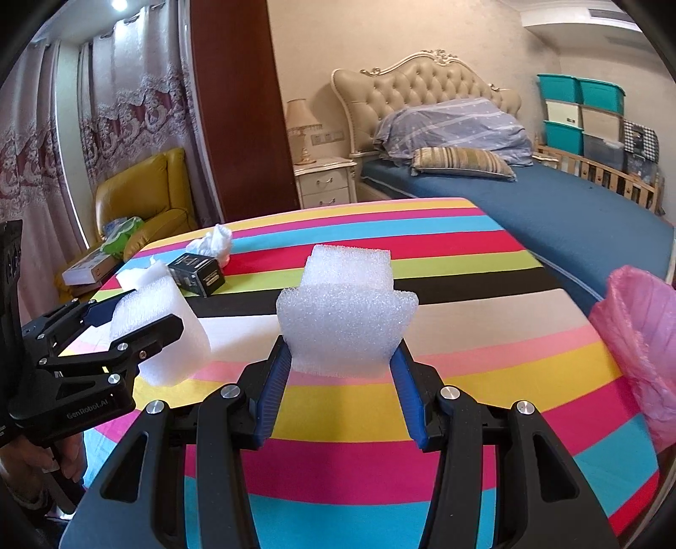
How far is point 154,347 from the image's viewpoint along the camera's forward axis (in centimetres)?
11.9

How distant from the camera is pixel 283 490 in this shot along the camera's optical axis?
0.369ft

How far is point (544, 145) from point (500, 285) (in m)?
3.48

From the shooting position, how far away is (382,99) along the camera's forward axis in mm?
1649

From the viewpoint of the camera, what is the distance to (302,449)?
13.6cm

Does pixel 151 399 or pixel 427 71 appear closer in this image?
pixel 151 399

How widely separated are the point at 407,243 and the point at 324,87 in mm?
1903

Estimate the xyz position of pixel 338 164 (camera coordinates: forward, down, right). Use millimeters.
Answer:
(1619, -760, -18)

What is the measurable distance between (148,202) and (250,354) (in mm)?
1718

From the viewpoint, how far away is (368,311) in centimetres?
9.7

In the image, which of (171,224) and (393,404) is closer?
(393,404)

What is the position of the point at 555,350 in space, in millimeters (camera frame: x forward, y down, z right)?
(157, 61, 182)

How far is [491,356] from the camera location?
17.2 cm

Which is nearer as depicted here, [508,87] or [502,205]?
[502,205]

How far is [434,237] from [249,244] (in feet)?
0.96

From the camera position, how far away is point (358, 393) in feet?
0.55

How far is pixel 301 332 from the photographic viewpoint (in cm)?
10.6

